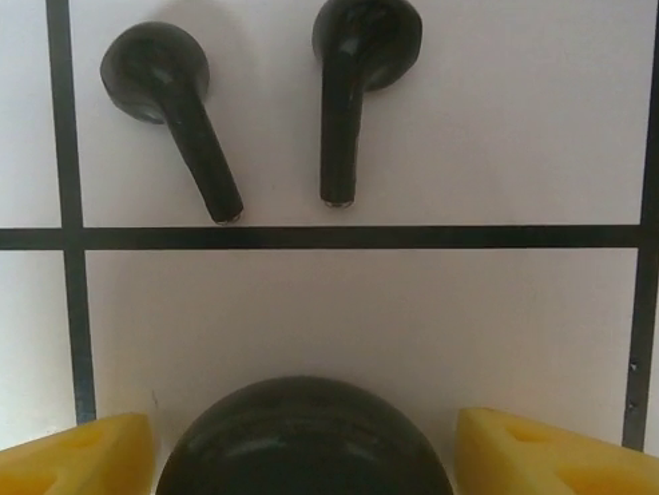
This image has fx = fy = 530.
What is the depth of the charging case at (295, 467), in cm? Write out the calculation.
Physical size: about 4.4 cm
Edge pixels: (165, 467), (443, 467)
Apparent size = 443 - 165 = 278 px
Distance from the camera = focal length * physical size / apparent size = 530 * 4.4 / 278 = 8.4 cm
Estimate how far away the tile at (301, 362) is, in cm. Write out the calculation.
Physical size: about 9.4 cm
Edge pixels: (100, 363), (626, 361)
Apparent size = sqrt((626 - 100)^2 + (363 - 361)^2) = 526 px
Distance from the camera = focal length * physical size / apparent size = 530 * 9.4 / 526 = 9.5 cm
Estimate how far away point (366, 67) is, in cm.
7.8
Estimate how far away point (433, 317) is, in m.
0.09
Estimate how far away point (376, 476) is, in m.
0.08
